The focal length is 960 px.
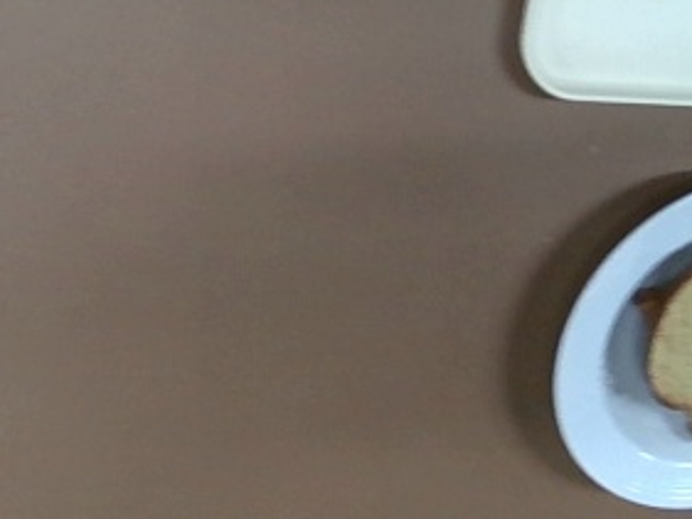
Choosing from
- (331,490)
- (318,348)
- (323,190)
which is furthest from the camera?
(331,490)

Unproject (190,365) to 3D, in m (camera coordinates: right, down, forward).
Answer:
(-0.089, 0.061, 0.540)

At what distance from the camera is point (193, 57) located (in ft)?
1.573

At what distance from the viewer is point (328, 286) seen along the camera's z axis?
542 millimetres

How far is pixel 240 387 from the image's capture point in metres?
0.551

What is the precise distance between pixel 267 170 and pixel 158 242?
0.070 m

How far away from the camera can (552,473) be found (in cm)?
62.7

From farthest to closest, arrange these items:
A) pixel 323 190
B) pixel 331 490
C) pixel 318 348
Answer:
pixel 331 490 → pixel 318 348 → pixel 323 190

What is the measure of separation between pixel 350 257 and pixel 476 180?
0.082 m

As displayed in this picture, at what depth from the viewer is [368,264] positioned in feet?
1.783

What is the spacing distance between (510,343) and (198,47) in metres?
0.257

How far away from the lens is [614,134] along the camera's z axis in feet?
1.804

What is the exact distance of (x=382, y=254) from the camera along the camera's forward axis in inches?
21.37

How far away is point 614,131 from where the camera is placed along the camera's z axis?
54.9 cm

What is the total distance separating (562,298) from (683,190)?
93mm

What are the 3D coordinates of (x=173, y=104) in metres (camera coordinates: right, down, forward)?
(-0.089, -0.079, 0.486)

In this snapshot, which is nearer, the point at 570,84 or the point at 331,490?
the point at 570,84

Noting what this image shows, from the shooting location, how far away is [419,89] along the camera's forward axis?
1.686ft

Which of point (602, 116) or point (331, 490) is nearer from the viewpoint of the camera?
point (602, 116)

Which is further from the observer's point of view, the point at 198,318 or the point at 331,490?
the point at 331,490

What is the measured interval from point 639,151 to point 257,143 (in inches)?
8.67

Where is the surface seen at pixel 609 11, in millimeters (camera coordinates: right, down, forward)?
(139, -132, 520)
